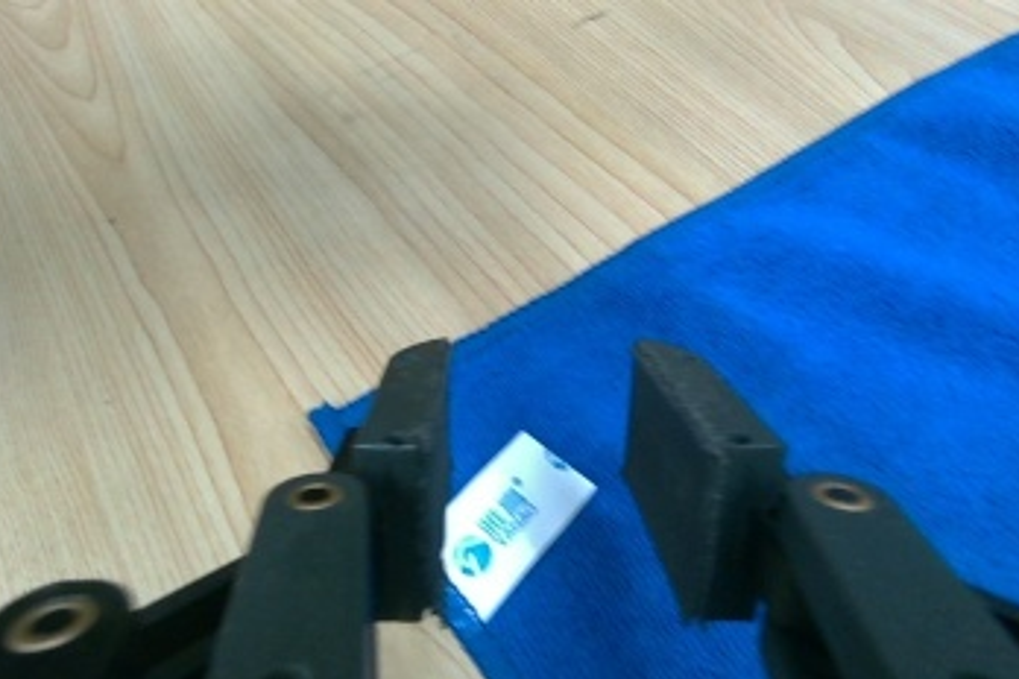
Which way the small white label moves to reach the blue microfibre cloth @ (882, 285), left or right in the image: right.
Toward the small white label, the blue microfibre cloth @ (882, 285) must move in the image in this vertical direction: down.
